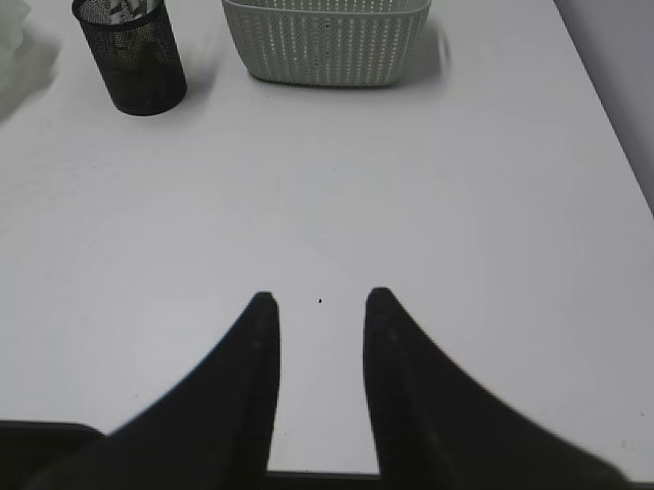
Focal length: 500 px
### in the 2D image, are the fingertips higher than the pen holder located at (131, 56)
No

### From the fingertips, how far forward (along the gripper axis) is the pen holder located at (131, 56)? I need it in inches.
14.8 in

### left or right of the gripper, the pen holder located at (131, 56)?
Left

